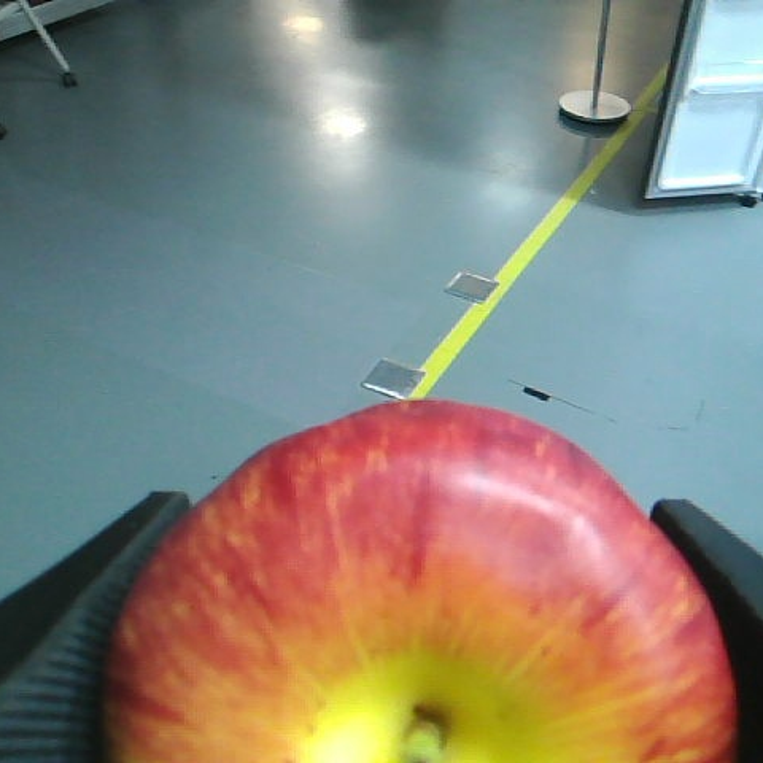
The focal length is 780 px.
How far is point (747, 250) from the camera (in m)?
2.360
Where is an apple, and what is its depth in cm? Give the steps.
Location: (420, 580)
Edges: (135, 581), (697, 581)
Span in the image = 697 - 135 = 562 px
Real span ≈ 6.7 cm
Distance from the camera = focal length × real span / span in the image = 780 × 6.7 / 562 = 9.3 cm
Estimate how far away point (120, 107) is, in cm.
304.3
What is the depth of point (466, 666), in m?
0.087
